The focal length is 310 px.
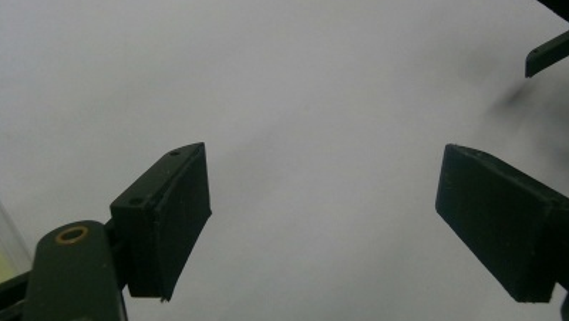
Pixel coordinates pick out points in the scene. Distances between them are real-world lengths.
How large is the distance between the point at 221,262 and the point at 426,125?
0.203m

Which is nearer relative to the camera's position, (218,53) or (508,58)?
(218,53)

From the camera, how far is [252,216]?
0.199m

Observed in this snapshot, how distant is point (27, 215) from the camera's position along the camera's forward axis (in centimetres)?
17.5

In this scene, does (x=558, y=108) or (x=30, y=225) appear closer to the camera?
(x=30, y=225)

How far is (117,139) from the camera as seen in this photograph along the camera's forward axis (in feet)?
0.665

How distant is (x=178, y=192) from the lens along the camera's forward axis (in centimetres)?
8.0

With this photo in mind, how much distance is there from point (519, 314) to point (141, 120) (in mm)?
293

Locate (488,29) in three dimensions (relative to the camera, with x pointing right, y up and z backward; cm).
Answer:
(23.9, 15.4, -35.2)

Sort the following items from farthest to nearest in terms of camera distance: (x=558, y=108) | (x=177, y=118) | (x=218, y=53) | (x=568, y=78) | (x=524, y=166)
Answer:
(x=568, y=78) > (x=558, y=108) > (x=524, y=166) > (x=218, y=53) > (x=177, y=118)

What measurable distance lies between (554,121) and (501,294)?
207 mm

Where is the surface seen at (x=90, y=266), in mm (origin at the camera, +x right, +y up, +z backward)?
(-36, -20, -58)

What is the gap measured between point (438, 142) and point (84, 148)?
26.7cm

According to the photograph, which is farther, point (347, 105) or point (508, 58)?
point (508, 58)

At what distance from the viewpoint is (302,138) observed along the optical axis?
232mm

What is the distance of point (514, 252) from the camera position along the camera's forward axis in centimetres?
7.4

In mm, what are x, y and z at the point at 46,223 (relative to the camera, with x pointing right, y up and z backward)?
(-133, -35, -175)

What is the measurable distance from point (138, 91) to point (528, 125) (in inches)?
13.94

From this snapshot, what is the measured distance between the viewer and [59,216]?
177mm

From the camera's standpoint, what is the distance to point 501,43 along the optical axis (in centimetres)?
34.6

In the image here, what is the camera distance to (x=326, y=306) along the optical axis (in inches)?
7.30

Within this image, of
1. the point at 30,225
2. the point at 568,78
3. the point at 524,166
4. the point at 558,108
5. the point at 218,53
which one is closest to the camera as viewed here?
the point at 30,225

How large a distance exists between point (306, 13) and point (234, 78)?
11.1cm
